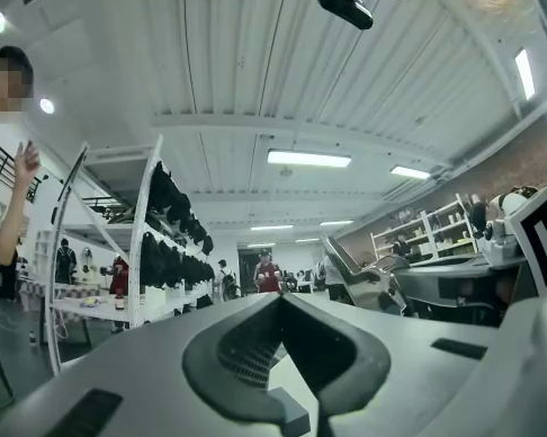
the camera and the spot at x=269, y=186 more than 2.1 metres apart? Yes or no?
yes
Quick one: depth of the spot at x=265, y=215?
roughly 4.52 metres
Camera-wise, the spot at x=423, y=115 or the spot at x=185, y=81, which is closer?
the spot at x=185, y=81
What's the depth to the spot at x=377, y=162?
roughly 2.94 metres
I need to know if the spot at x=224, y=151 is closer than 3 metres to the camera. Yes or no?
yes
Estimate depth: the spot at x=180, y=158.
roughly 2.38 metres
